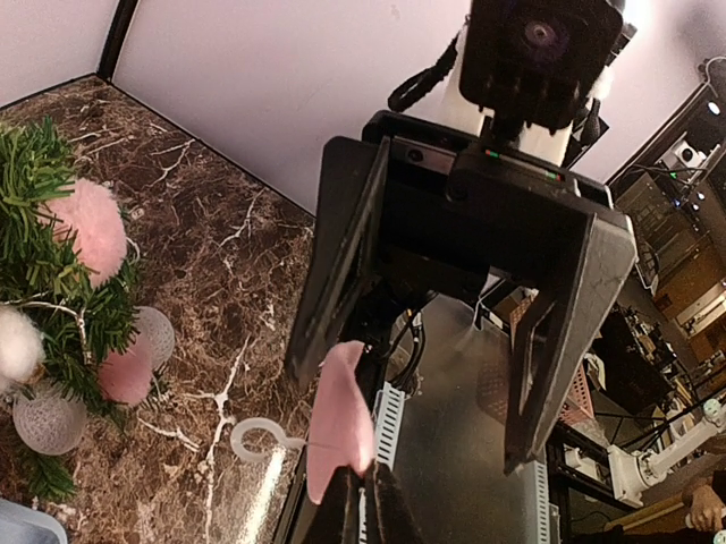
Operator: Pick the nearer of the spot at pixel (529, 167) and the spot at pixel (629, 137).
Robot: The spot at pixel (529, 167)
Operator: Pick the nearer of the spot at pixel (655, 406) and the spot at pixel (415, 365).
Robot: The spot at pixel (415, 365)
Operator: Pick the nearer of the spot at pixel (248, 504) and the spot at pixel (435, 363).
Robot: The spot at pixel (248, 504)
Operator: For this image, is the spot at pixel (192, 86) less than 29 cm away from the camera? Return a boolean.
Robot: False
